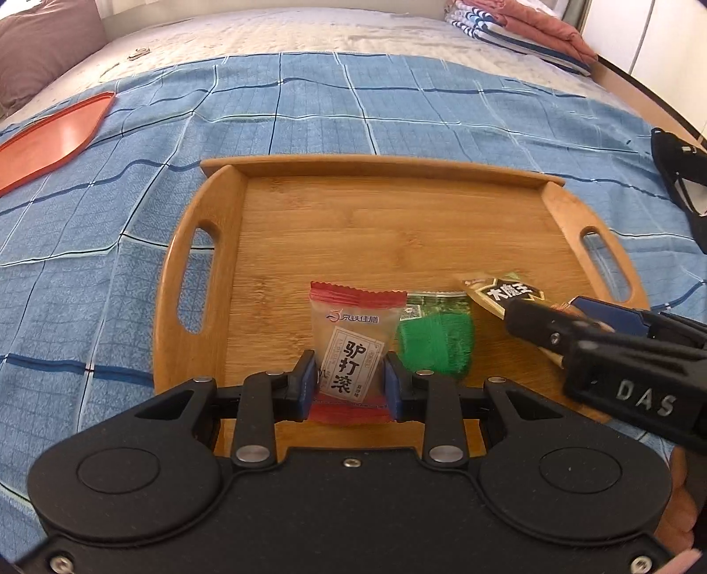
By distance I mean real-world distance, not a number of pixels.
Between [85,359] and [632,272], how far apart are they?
0.43 metres

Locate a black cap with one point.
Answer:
[681, 177]

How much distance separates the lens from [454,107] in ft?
1.37

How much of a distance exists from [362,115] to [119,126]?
0.33m

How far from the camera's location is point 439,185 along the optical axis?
0.935ft

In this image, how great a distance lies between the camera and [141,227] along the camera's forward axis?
0.22m

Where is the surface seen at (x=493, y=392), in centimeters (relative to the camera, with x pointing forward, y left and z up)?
(8.6, -4.1, -3.3)

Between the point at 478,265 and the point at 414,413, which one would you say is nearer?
the point at 414,413

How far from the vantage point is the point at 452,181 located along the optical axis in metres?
0.29

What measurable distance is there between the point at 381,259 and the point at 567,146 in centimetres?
40.6

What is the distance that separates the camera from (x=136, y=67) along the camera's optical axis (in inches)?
20.72

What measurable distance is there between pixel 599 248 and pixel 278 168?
0.31 m

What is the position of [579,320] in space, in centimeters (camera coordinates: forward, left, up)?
(11.3, -9.4, -1.8)

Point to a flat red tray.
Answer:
(49, 137)

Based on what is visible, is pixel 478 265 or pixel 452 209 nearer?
pixel 478 265

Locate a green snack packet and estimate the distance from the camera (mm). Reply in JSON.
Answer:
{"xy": [435, 336], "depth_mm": 177}

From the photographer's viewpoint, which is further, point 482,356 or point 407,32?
point 407,32

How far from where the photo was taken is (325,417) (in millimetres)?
143

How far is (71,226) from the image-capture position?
225 millimetres

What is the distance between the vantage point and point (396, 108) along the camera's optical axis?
39.3 centimetres

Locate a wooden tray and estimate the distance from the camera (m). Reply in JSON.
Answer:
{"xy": [380, 212], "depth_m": 0.256}
